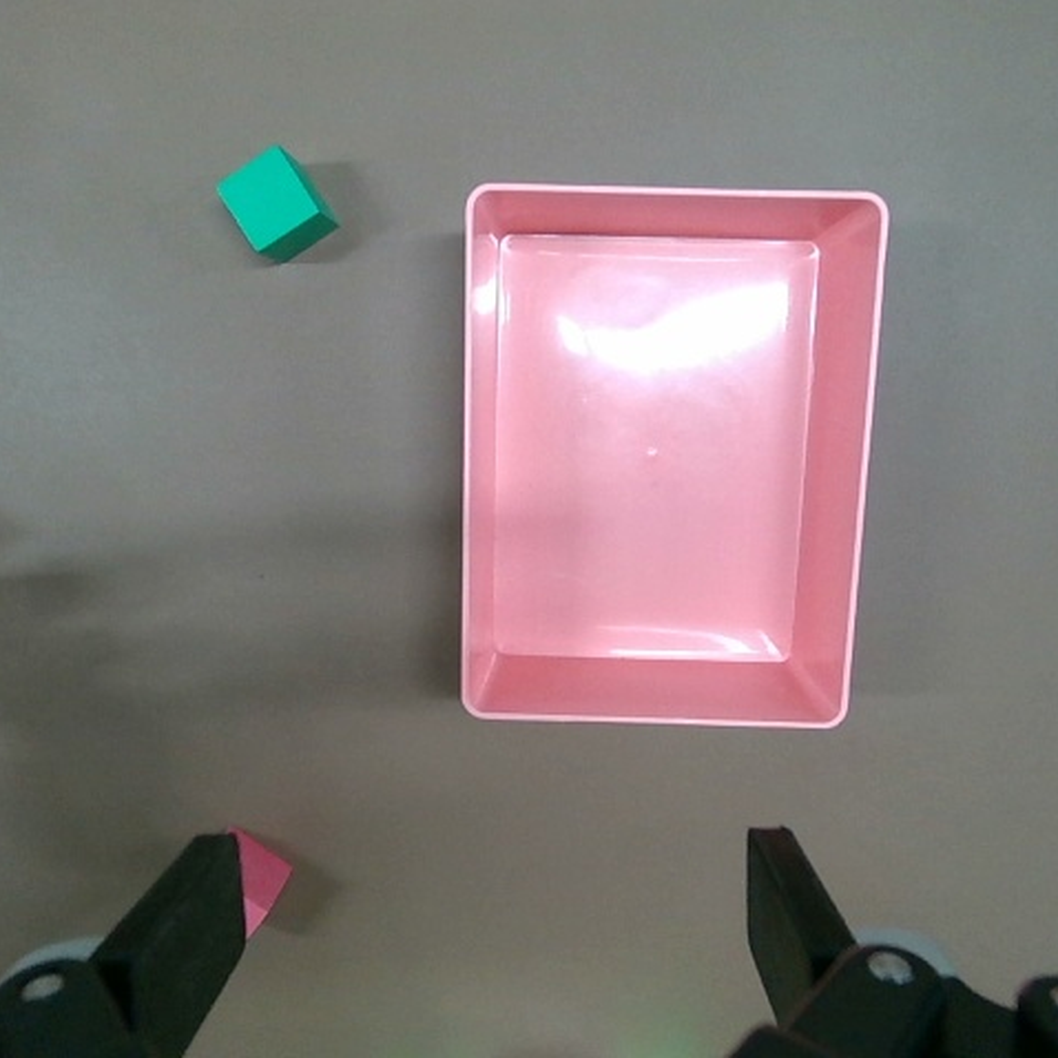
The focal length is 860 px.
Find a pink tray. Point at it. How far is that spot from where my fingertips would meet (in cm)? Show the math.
Where the fingertips would meet: at (496, 842), depth ≈ 16.4 cm
Pink tray: at (844, 463), depth ≈ 53.6 cm
Ahead = object depth − fingertip depth = 53.6 − 16.4 = 37.2 cm
Right of the fingertips ≈ 19.4 cm
Down from the fingertips ≈ -10.1 cm
Distance = √(ahead² + right² + down²) = √(37.2² + 19.4² + (-10.1)²) = 43.2 cm
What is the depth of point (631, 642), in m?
0.634
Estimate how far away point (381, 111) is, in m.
0.573
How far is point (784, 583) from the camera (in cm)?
62.1
